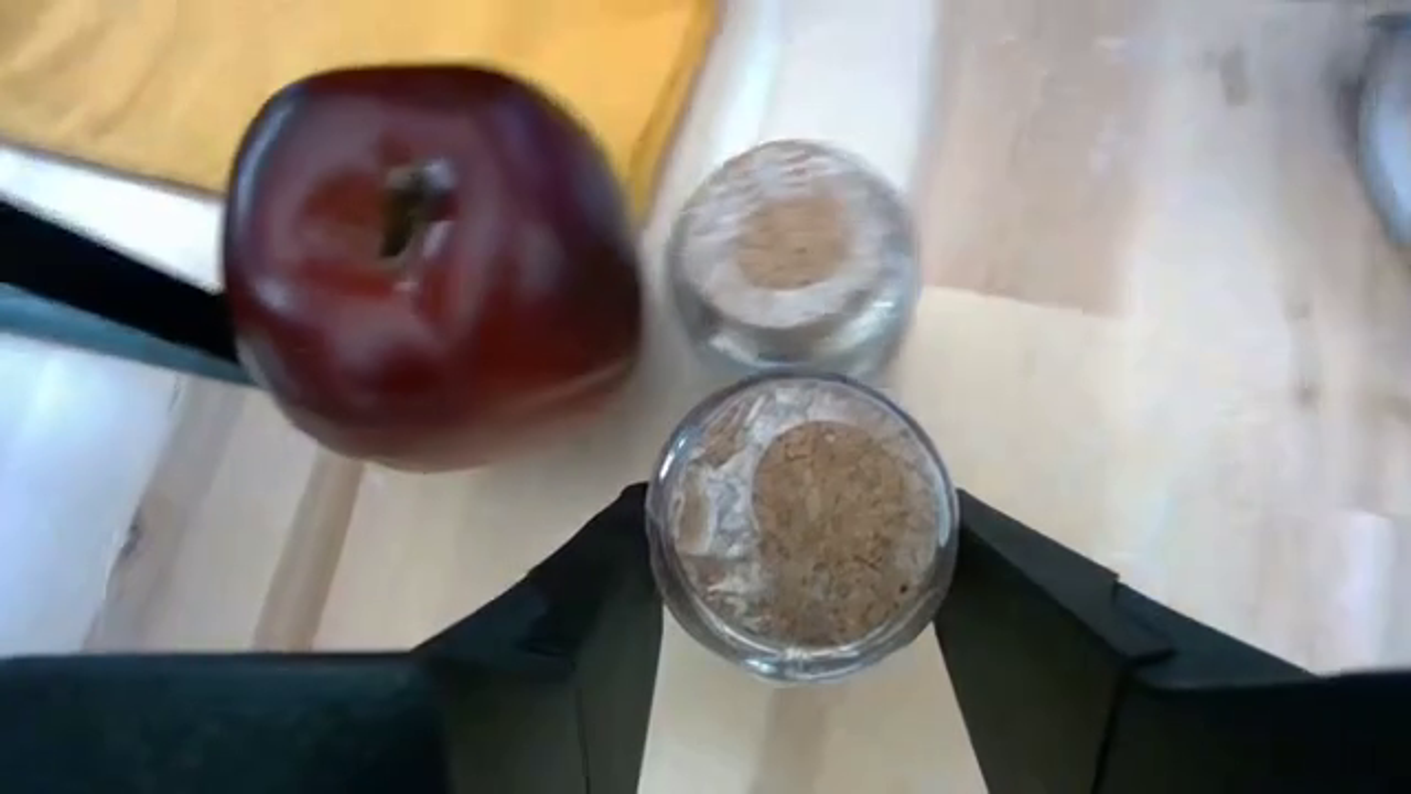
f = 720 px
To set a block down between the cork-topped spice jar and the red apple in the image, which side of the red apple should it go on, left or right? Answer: right
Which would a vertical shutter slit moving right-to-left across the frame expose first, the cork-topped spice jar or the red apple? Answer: the cork-topped spice jar
